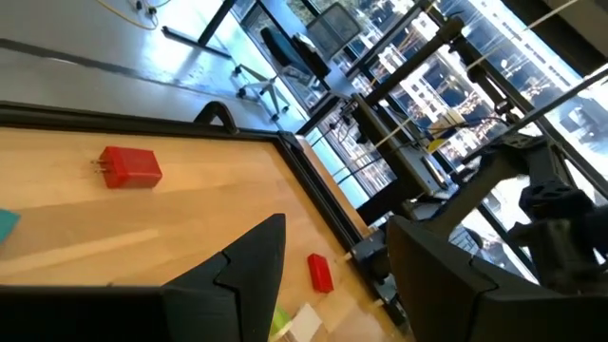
Query: Tapping the red block located at (129, 164) on its left side as the camera sees it: will that move the red block located at (129, 164) away from the teal block located at (9, 218)?
Result: yes
Query: If this photo were mirrored horizontally, which would appear on the right, the teal block located at (9, 218) or the red block located at (129, 164)?
Result: the teal block
